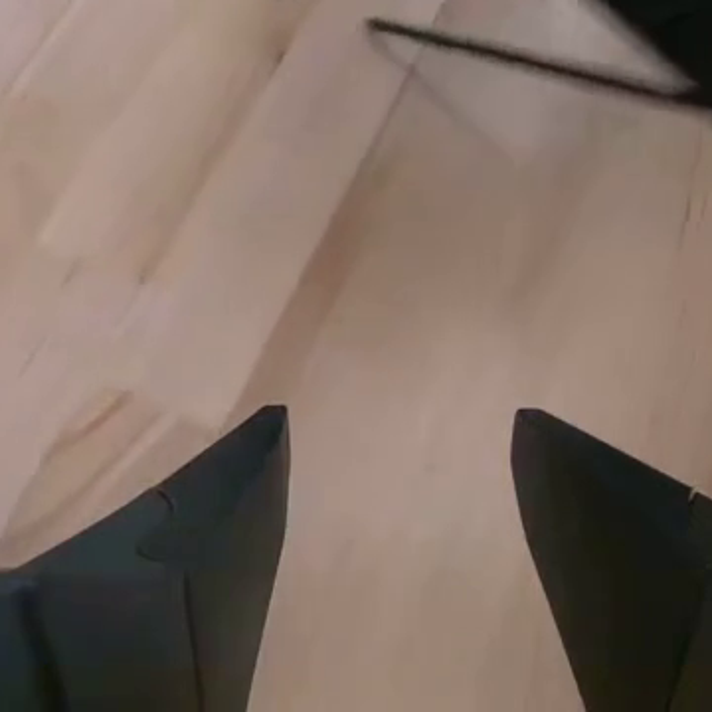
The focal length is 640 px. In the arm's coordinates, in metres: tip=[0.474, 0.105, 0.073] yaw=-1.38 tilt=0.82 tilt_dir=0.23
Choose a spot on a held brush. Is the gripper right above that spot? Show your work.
Held brush: at (534, 62)
Spot straight below the gripper: (401, 550)
Gap right in the image ≈ 0.054 m
Gap up in the image ≈ 0.169 m
Image right, in the arm's axes = (cos(yaw), sin(yaw)) = (cos(-1.38), sin(-1.38)) = (0.190, -0.982)
Image up, in the arm's axes = (-sin(yaw), cos(yaw)) = (0.982, 0.190)
Move = gap right × image right + gap up × image up = 0.054 × (0.190, -0.982) + 0.169 × (0.982, 0.190) = (0.176, -0.021) m
Target = tip + move = (0.474, 0.105) + (0.176, -0.021) = (0.650, 0.084) m
Distance to move = √(0.176² + (-0.021)²) = 0.177 m
Lined up (within 0.02 m)? 0.177 ≥ 0.02, so no
